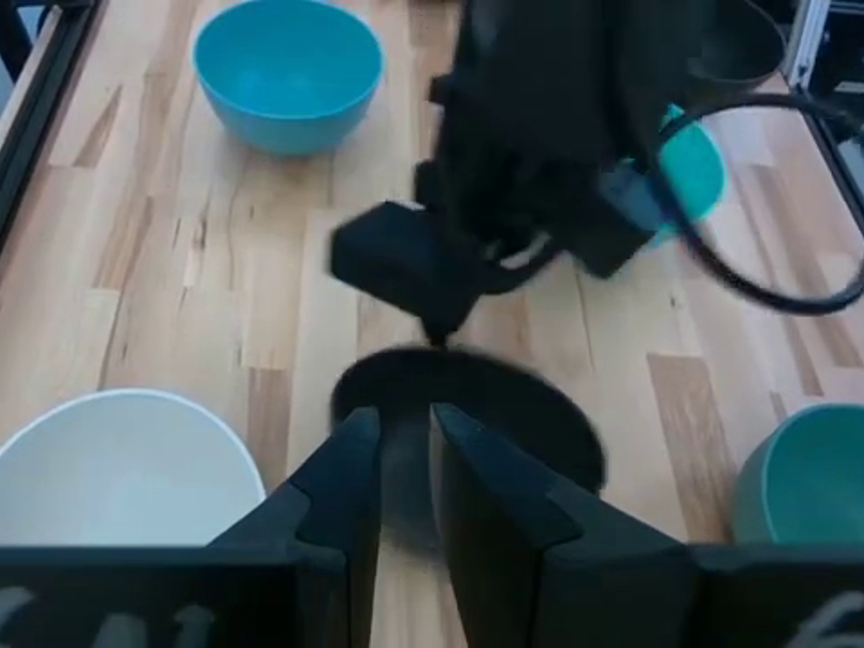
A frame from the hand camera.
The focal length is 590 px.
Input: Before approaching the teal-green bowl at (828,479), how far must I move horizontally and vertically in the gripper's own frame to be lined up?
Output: 12.0 inches right; 6.5 inches down
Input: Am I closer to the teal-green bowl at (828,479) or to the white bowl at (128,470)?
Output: The white bowl
